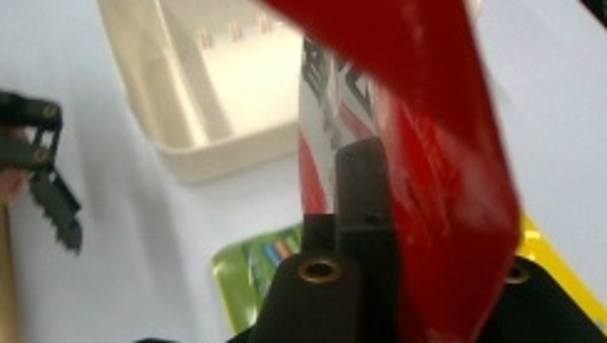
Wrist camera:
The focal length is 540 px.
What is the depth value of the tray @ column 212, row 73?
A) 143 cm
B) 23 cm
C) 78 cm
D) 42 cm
D)

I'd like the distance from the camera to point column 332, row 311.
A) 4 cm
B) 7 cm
B)

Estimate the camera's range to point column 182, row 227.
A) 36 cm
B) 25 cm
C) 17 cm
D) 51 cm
A)

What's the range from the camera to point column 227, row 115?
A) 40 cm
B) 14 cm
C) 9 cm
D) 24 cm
A)

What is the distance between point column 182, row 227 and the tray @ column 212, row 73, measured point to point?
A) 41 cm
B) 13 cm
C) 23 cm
B)

